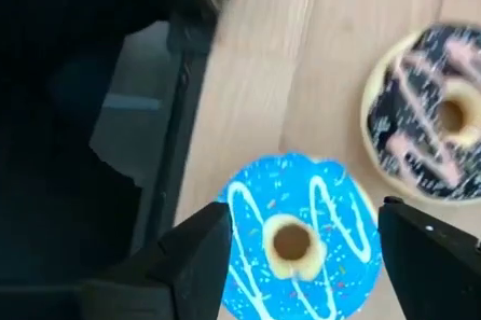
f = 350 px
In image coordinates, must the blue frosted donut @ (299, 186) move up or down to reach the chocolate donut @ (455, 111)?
up
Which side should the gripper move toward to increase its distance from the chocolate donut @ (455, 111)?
left
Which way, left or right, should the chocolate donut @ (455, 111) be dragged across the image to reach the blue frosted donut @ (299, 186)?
left
